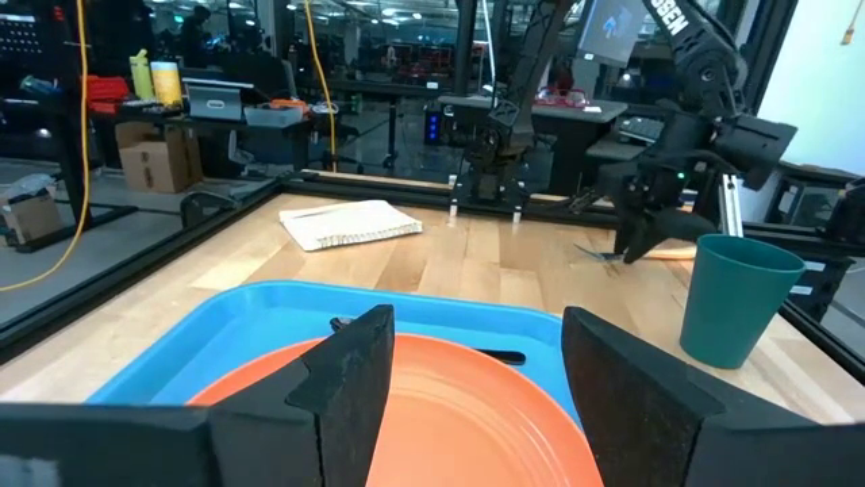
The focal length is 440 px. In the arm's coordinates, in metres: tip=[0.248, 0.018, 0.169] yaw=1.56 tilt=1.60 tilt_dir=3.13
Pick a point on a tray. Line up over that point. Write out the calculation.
Tray: at (262, 317)
Going straight down, the gripper lands: below the image
Error right in the image ≈ -0.162 m
Error up in the image ≈ 0.279 m
Image right, in the arm's axes = (cos(yaw), sin(yaw)) = (cos(1.56), sin(1.56)) = (0.011, 1.000)
Image up, in the arm's axes = (-sin(yaw), cos(yaw)) = (-1.000, 0.011)
Move = error right × image right + error up × image up = -0.162 × (0.011, 1.000) + 0.279 × (-1.000, 0.011) = (-0.281, -0.159) m
Target = tip + move = (0.248, 0.018) + (-0.281, -0.159) = (-0.033, -0.141) m
Length of the move = √((-0.281)² + (-0.159)²) = 0.323 m
Already lined up (within 0.02 m)? 0.323 ≥ 0.02, so no
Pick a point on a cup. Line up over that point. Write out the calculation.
Cup: at (746, 276)
Going straight down, the gripper lands: below the image
Error right in the image ≈ 0.263 m
Error up in the image ≈ 0.247 m
Image right, in the arm's axes = (cos(yaw), sin(yaw)) = (cos(1.56), sin(1.56)) = (0.011, 1.000)
Image up, in the arm's axes = (-sin(yaw), cos(yaw)) = (-1.000, 0.011)
Move = error right × image right + error up × image up = 0.263 × (0.011, 1.000) + 0.247 × (-1.000, 0.011) = (-0.244, 0.266) m
Target = tip + move = (0.248, 0.018) + (-0.244, 0.266) = (0.004, 0.284) m
Length of the move = √((-0.244)² + 0.266²) = 0.361 m
Already lined up (within 0.02 m)? 0.361 ≥ 0.02, so no
